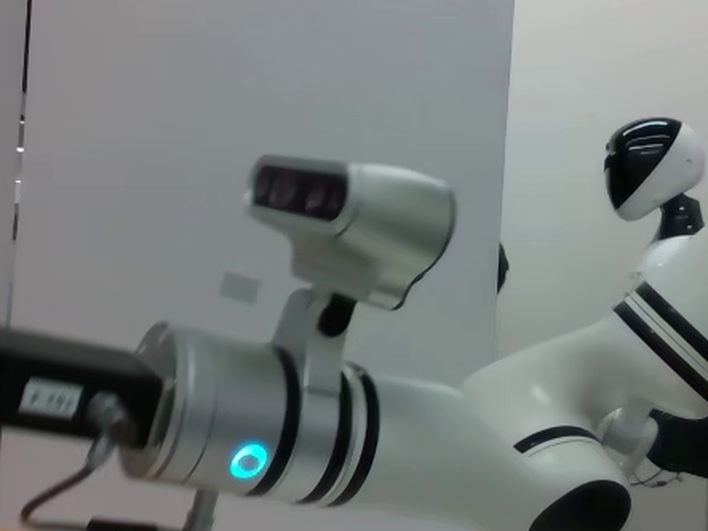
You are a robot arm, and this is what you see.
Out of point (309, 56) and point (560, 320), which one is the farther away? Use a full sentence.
Between point (309, 56) and point (560, 320), the greater distance from the camera belongs to point (560, 320).
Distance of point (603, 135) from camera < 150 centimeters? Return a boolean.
false
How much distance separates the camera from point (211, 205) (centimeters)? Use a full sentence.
Looking through the camera, point (211, 205) is about 79.5 centimeters away.
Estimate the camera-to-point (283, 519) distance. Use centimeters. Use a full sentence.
In camera coordinates, point (283, 519) has a depth of 76.9 centimeters.
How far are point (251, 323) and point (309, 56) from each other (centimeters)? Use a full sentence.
distance from point (251, 323) to point (309, 56) is roughly 22.1 centimeters
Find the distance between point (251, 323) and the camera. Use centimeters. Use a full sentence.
The depth of point (251, 323) is 78.4 centimeters.
